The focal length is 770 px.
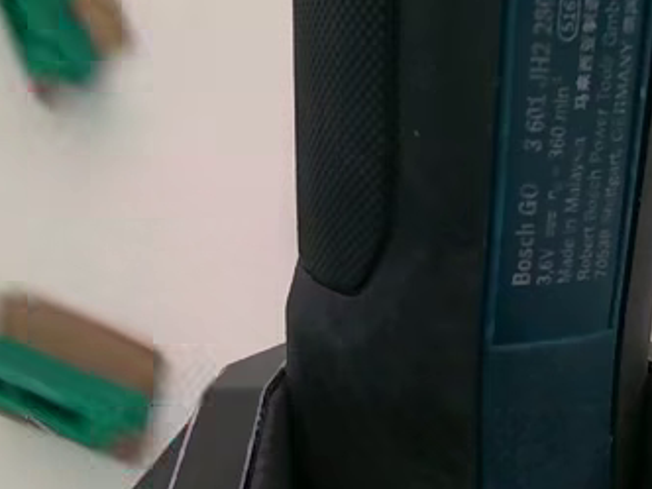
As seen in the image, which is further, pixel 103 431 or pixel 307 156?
pixel 103 431

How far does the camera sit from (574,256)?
0.205 feet

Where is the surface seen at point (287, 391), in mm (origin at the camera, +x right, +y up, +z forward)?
(-4, -15, 80)

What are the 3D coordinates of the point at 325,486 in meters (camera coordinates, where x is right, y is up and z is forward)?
(0.000, -0.024, 0.076)

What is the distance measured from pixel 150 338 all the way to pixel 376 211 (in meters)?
0.145

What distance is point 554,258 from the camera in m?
0.062

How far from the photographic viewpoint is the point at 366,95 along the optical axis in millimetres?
64

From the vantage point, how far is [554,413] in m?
0.066

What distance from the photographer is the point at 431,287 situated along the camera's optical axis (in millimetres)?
64

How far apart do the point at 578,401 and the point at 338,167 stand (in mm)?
30

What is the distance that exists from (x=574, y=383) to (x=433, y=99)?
2.8cm

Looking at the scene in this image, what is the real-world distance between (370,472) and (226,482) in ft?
0.046

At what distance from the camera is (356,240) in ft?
0.220

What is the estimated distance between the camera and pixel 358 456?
7.2cm

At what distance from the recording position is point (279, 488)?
73 millimetres

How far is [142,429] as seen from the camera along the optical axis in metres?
0.200

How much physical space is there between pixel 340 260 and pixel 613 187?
0.079 feet

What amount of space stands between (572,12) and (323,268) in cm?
3.0

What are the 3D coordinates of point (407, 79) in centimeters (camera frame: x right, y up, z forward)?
(0.6, 1.3, 6.1)
